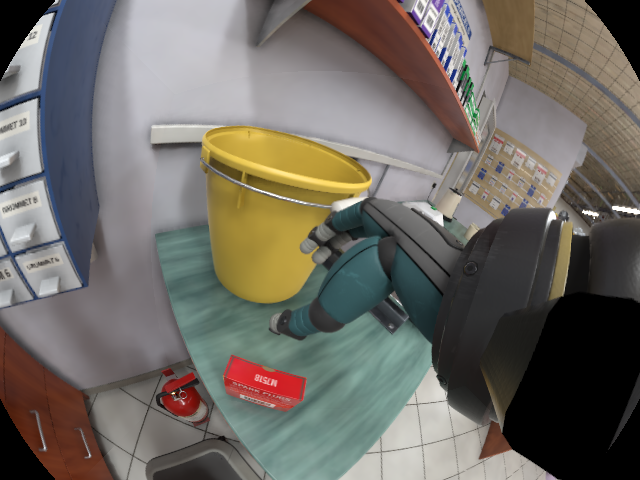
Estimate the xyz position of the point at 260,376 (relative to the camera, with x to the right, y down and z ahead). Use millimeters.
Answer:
(-64, 148, 194)

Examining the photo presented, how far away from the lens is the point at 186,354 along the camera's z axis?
0.792 m

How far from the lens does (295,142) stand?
1.430 ft

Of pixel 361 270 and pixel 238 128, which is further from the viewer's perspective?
pixel 238 128

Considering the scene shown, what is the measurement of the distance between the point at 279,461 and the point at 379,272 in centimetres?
30.4

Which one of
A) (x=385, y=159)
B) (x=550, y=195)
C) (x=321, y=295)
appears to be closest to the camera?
(x=321, y=295)

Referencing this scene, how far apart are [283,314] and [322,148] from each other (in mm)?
404

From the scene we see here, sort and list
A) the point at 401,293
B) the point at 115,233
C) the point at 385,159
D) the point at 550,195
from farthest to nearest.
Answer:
1. the point at 550,195
2. the point at 385,159
3. the point at 115,233
4. the point at 401,293

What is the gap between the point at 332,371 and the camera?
0.316m

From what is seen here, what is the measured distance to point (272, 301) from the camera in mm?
388

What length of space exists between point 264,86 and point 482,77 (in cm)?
183.5

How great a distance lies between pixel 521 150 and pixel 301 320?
129.13 inches

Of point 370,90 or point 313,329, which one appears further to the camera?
point 370,90

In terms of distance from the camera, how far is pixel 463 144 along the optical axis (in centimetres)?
123.4

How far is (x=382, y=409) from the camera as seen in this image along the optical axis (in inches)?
10.74

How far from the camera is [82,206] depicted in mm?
177

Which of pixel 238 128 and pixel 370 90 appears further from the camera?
pixel 370 90

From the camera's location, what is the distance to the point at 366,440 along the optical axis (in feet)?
0.728

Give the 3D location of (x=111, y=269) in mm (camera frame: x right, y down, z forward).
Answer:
(-528, 75, 359)

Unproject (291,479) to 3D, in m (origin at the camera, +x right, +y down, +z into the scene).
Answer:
(-0.037, 0.311, 0.151)

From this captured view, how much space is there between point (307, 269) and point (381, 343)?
21.9 centimetres

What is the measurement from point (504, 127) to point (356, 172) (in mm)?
3107

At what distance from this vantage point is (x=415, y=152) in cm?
102.1
